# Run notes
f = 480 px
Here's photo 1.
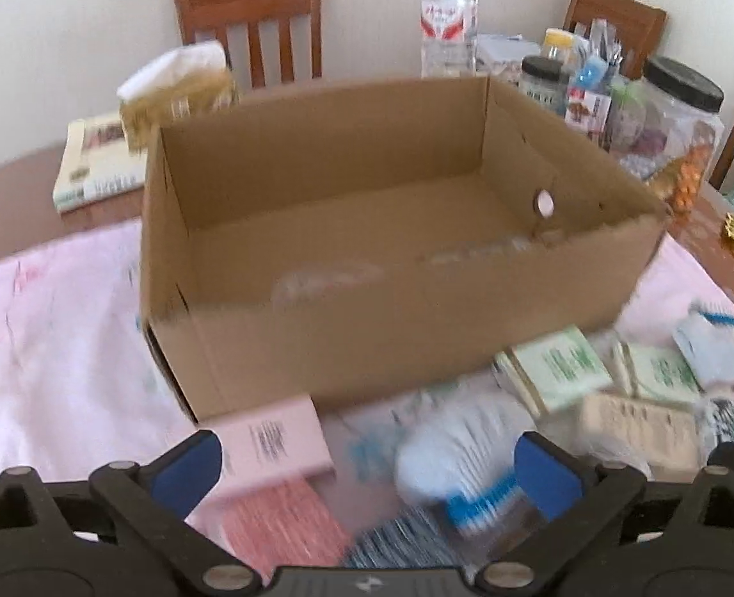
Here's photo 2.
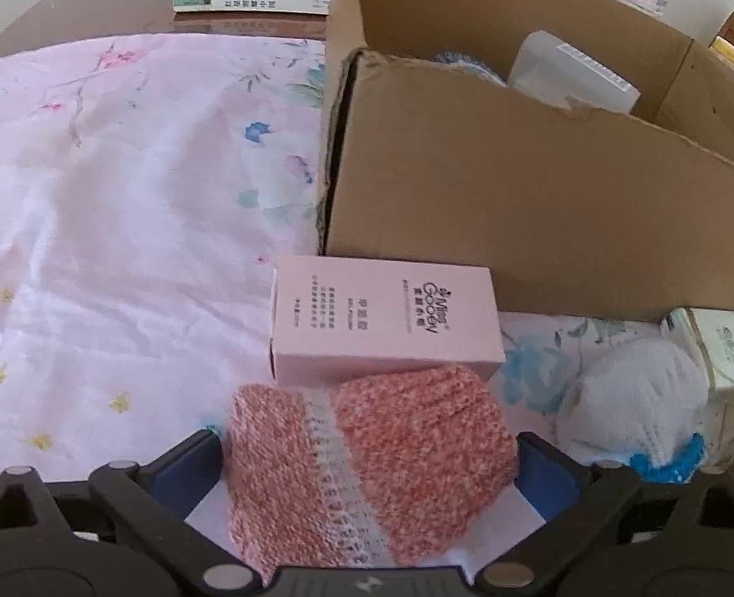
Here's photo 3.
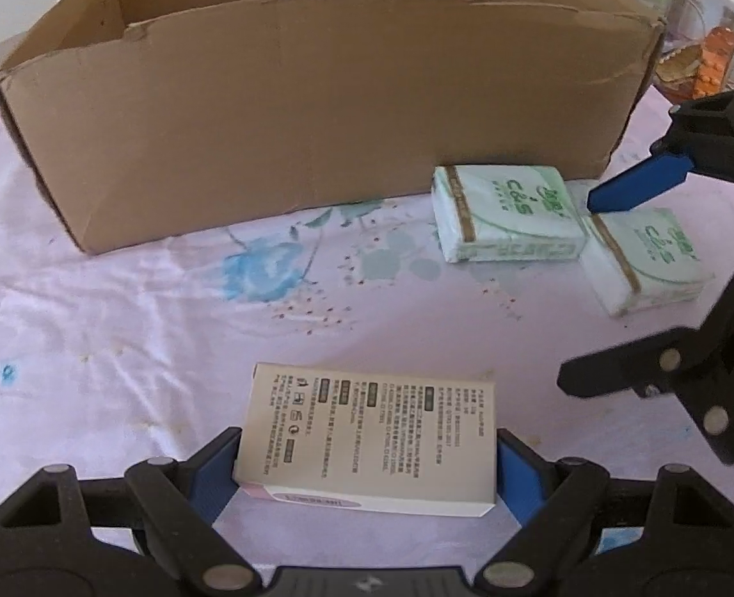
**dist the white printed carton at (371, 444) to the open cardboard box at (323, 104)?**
Around 12.7cm

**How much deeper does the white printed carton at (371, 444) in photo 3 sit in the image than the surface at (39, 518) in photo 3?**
Around 6.4cm

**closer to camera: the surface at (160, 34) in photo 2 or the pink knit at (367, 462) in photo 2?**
The pink knit at (367, 462) in photo 2

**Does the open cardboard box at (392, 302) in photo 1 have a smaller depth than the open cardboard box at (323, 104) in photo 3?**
No

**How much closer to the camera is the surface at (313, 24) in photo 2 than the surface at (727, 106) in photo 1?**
52.2cm

